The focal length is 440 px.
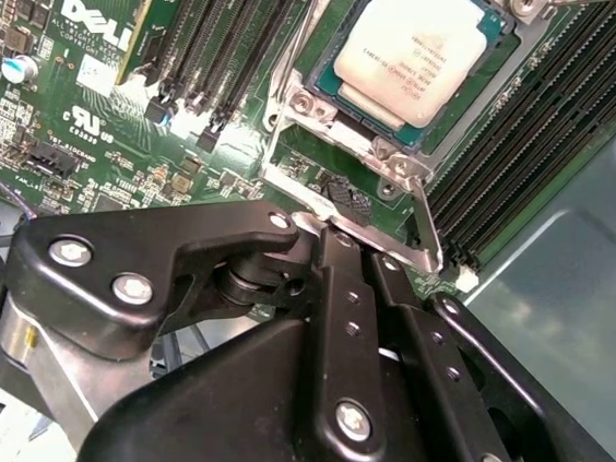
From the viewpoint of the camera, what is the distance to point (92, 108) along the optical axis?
6.72 inches

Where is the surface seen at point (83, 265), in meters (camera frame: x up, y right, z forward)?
(-0.006, -0.035, 0.068)

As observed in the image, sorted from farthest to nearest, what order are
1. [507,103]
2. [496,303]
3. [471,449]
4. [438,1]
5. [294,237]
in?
1. [496,303]
2. [507,103]
3. [438,1]
4. [294,237]
5. [471,449]

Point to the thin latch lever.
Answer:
(425, 224)

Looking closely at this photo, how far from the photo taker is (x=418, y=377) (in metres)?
0.08

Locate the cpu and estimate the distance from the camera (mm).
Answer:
[417, 51], 152 mm

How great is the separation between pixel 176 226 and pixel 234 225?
1.5 centimetres

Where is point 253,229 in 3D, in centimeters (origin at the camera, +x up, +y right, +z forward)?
(0.0, -1.3, 10.4)

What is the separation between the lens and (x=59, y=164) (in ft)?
0.56

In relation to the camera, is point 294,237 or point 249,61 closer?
point 294,237

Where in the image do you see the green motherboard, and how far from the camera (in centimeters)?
(91, 111), 17.1 centimeters

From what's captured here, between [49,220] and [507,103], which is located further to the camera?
[507,103]

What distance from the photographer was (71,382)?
0.208ft

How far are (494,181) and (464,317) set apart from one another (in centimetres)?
8.5

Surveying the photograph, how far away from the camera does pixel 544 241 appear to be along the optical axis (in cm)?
18.4

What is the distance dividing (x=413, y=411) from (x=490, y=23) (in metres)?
0.13

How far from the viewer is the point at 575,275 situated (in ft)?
0.53

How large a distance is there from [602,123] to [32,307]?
0.20 meters

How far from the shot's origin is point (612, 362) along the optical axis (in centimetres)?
13.4

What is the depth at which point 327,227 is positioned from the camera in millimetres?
130
